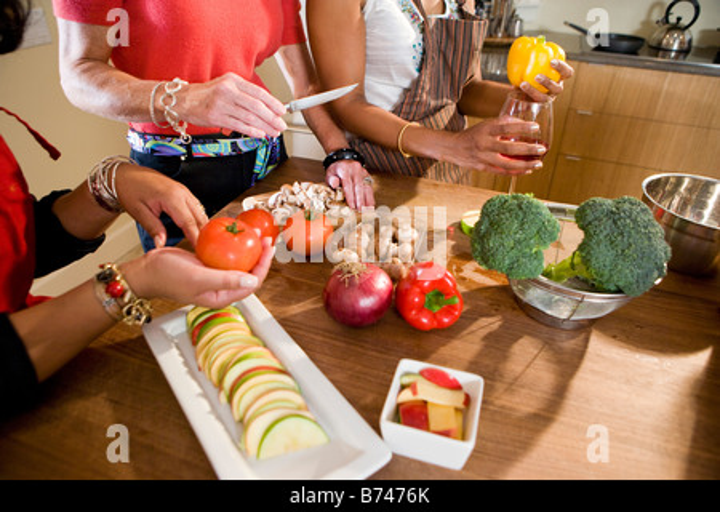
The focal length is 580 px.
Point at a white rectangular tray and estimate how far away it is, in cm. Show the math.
Pixel: (223, 429)
Edges: (143, 330), (380, 468)
Size in pixels = sqrt((380 - 143)^2 + (468 - 330)^2) = 274 px
Real size ≈ 28.2 cm
Depth = focal length * real size / size in pixels = 580 * 28.2 / 274 = 59.7 cm
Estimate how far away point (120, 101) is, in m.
0.800
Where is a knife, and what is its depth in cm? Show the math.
Pixel: (319, 98)
Edges: (285, 108), (356, 87)
Size in pixels = sqrt((356 - 285)^2 + (108 - 87)^2) = 74 px
Real size ≈ 10.3 cm
Depth = focal length * real size / size in pixels = 580 * 10.3 / 74 = 80.7 cm
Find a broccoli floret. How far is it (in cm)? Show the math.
Pixel: (616, 247)
Edges: (544, 271), (663, 232)
Size in pixels = sqrt((663 - 544)^2 + (271 - 232)^2) = 125 px
Real size ≈ 14.5 cm
Depth = focal length * real size / size in pixels = 580 * 14.5 / 125 = 67.3 cm
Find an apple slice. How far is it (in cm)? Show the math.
Pixel: (282, 432)
Edges: (244, 439), (320, 428)
Size in pixels = sqrt((320 - 244)^2 + (439 - 428)^2) = 77 px
Real size ≈ 7.5 cm
Depth = focal length * real size / size in pixels = 580 * 7.5 / 77 = 56.5 cm
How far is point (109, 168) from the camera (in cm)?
80.8
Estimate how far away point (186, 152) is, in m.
0.962
